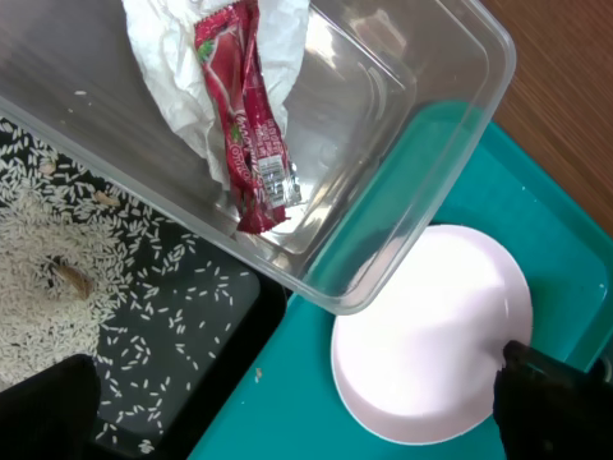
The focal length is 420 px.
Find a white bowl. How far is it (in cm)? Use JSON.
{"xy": [418, 359], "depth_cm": 36.0}
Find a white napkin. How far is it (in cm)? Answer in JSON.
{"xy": [162, 19], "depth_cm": 23.8}
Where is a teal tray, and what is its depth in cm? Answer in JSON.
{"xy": [285, 419], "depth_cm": 33.4}
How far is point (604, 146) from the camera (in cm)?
39.8
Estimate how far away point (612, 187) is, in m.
0.407
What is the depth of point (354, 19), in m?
0.298
